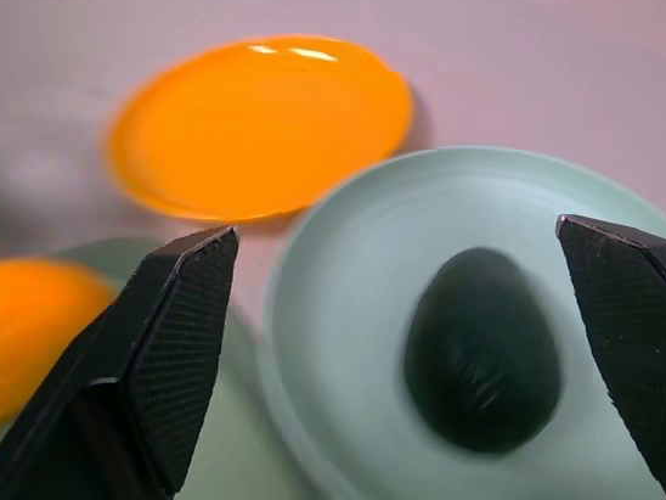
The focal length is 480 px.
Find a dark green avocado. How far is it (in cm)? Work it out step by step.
Pixel: (481, 348)
Endpoints: (437, 274), (520, 445)
Span in pixels = √((520 − 437)² + (445 − 274)²) = 190 px
True span ≈ 6.7 cm
Depth = focal length × true span ÷ span in pixels = 480 × 6.7 ÷ 190 = 16.9 cm
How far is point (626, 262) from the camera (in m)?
0.08
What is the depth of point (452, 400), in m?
0.15
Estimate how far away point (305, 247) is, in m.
0.22
